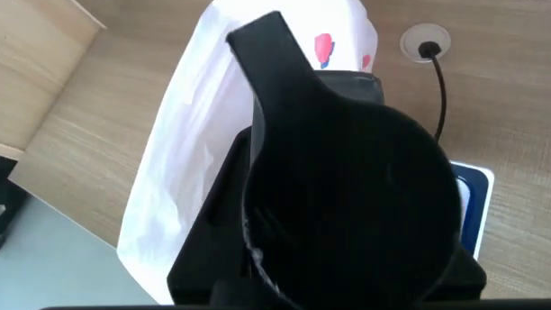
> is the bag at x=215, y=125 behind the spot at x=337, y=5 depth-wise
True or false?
true
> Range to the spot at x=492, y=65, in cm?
32.9 cm
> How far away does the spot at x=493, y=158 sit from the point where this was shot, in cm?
29.4 cm
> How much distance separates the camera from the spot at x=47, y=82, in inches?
21.1 in
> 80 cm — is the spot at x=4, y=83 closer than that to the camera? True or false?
true
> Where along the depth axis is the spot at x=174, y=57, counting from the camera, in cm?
49.8 cm
